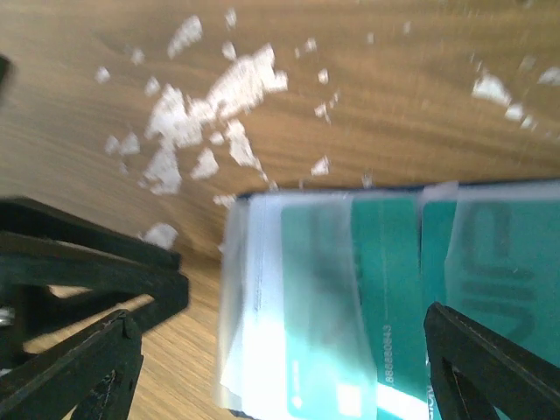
Q: Along the viewing direction, how far away is the surface at <87, 265>?
A: 4.7 in
Q: Need the camera-distance difference: the surface at <72, 251> minus the surface at <493, 353>.
A: 2.0 in
Q: How far back from the surface at <105, 376> is the surface at <349, 62> along the optical axis?
A: 2.7 in
